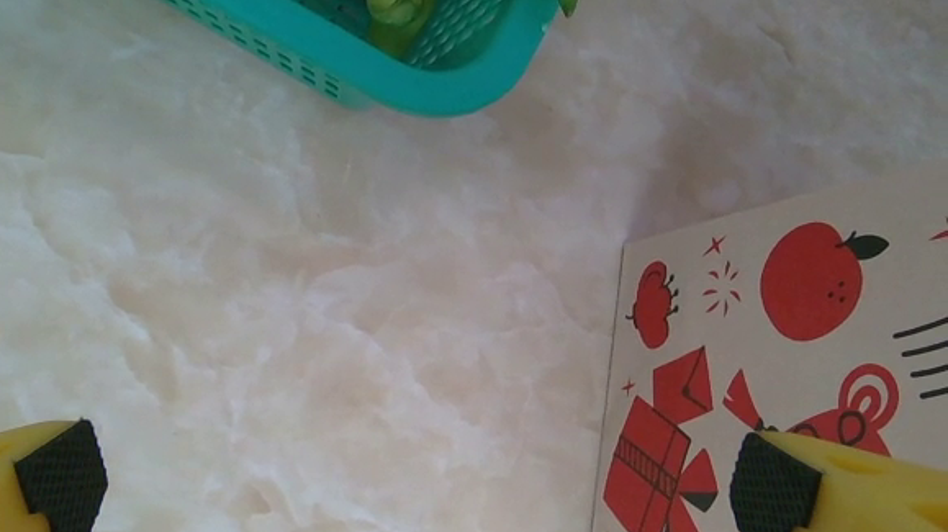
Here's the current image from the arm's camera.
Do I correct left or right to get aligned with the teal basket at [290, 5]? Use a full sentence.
Measured against the claw, the teal basket at [290, 5] lies left.
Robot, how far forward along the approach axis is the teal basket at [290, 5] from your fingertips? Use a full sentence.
Along the tool axis, the teal basket at [290, 5] sits beyond the tool tip by 0.119 m.
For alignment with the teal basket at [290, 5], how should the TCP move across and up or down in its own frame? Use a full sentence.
To line the gripper up with the teal basket at [290, 5] in its own frame, it should move 0.036 m to the left and 0.048 m up.
